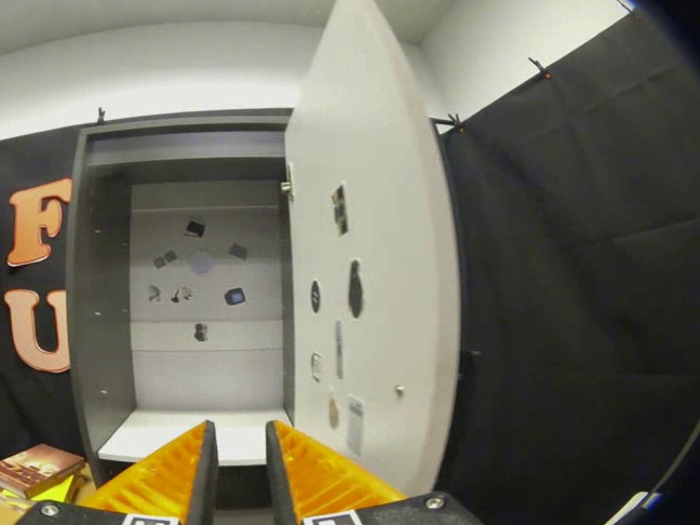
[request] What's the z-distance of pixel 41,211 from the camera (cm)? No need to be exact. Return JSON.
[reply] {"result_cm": 75}
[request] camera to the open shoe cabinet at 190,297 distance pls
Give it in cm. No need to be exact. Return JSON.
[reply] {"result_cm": 71}
